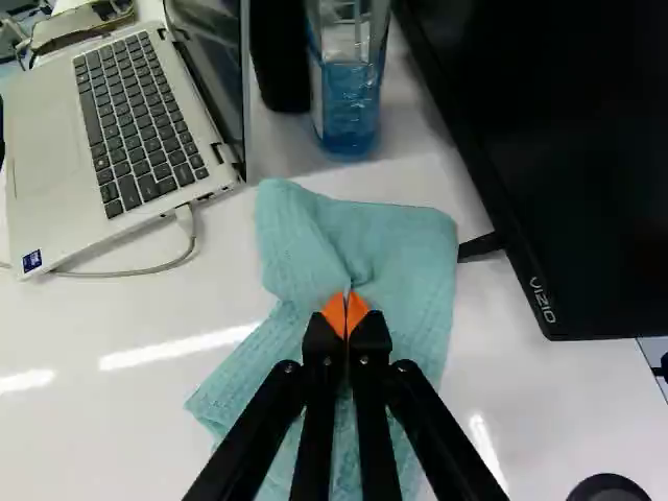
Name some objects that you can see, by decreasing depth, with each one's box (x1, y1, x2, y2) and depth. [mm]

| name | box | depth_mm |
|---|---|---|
| silver laptop | [3, 22, 243, 279] | 269 |
| white cable | [0, 205, 196, 279] | 242 |
| black monitor | [164, 0, 247, 180] | 201 |
| blue liquid bottle | [307, 0, 389, 157] | 187 |
| black monitor | [393, 0, 668, 340] | 138 |

